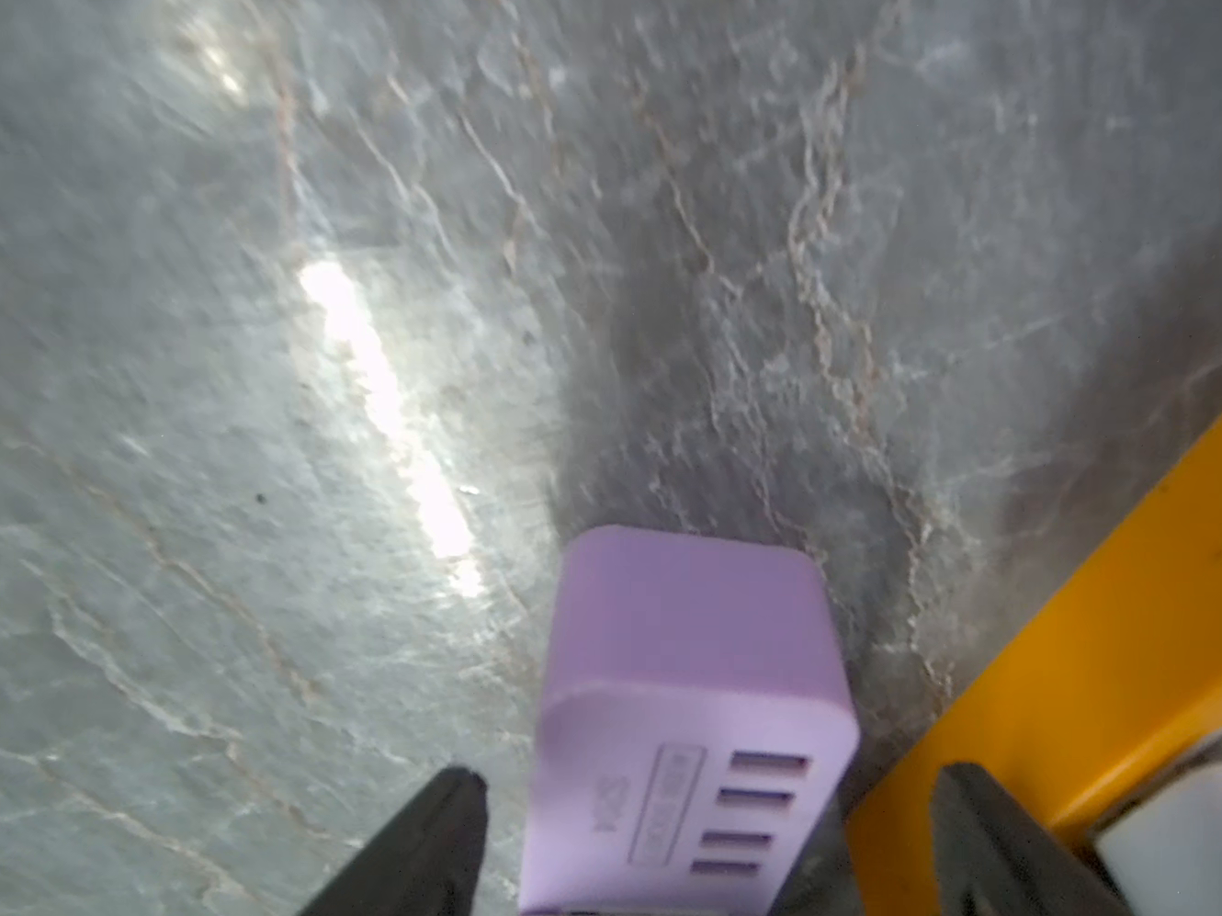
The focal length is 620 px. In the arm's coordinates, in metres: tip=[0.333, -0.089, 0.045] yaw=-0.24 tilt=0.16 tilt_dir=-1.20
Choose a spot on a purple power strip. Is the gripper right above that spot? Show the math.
Purple power strip: at (699, 718)
Where the gripper would land: (694, 786)
Gap right in the image: about 0.000 m
Gap up in the image: about 0.016 m
Image right, in the arm's axes = (cos(yaw), sin(yaw)) = (cos(-0.24), sin(-0.24)) = (0.971, -0.238)
Image up, in the arm's axes = (-sin(yaw), cos(yaw)) = (0.238, 0.971)
Move = gap right * image right + gap up * image up = 0.000 * (0.971, -0.238) + 0.016 * (0.238, 0.971) = (0.004, 0.016) m
New position = tip + move = (0.333, -0.089) + (0.004, 0.016) = (0.337, -0.073) m
Length of the move = sqrt(0.004^2 + 0.016^2) = 0.016 m
Lined up (within 0.02 m)? 0.016 < 0.02, so yes
